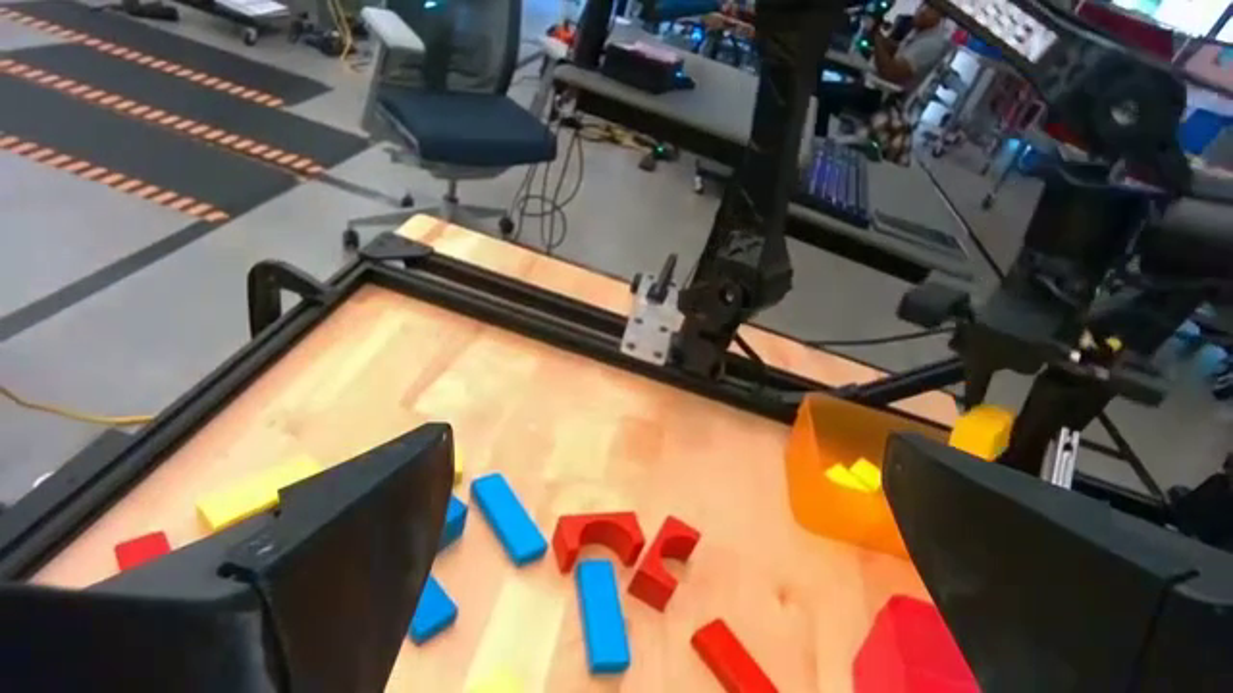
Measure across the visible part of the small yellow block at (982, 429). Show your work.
Actual size ≈ 4.3 cm
Edges: (958, 420), (1008, 440)
Size in the image = √((1008 − 958)² + (440 − 420)²) = 54 px
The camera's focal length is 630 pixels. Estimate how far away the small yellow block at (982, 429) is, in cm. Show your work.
Distance = focal length × actual size ÷ size in the image = 630 × 4.3 ÷ 54 = 50.2 cm
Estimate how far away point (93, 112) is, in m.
2.544
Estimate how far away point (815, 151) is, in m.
1.293
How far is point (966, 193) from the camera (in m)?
4.583
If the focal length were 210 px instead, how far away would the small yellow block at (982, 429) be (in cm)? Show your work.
Distance = focal length × actual size ÷ size in the image = 210 × 4.3 ÷ 54 = 16.7 cm
